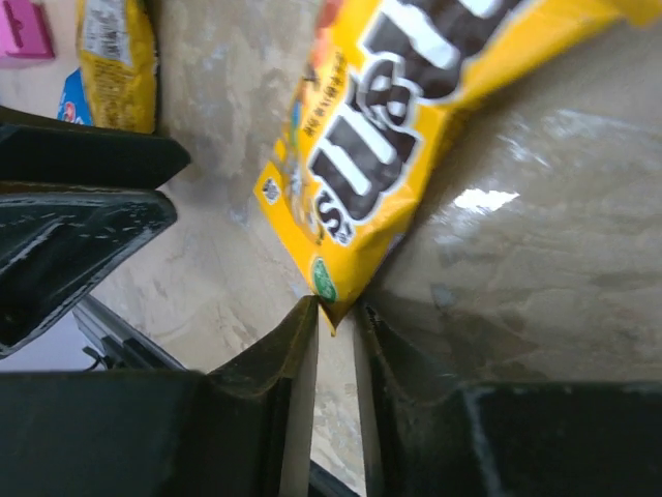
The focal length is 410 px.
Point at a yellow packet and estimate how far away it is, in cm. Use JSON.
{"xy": [116, 41], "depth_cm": 18.2}
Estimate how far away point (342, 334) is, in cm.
16.8
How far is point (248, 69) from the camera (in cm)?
15.3
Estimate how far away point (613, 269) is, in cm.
8.8
